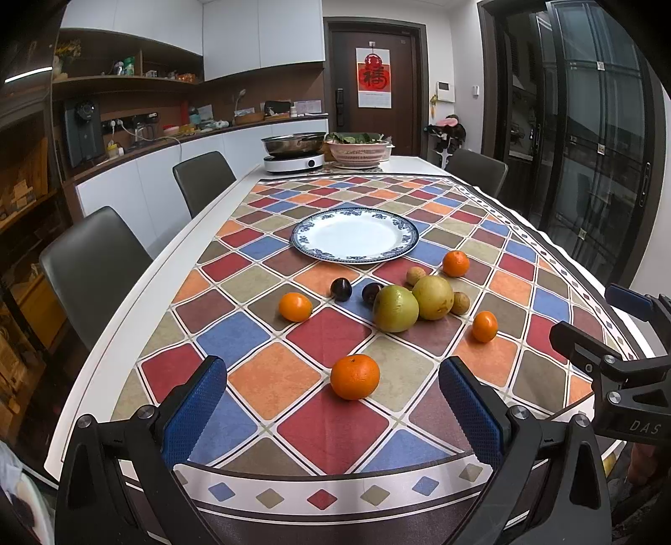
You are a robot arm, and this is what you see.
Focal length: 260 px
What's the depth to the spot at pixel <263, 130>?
The depth is 1.777 m.
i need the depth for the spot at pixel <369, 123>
About 2.160 m.
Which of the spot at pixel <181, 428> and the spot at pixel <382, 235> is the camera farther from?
That would be the spot at pixel <382, 235>.
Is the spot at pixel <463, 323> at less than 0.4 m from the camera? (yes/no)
Yes.
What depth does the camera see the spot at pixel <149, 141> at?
About 1.099 m from the camera.
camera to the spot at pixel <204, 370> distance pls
That's 0.091 m.
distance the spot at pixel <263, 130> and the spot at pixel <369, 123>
approx 1.058 m
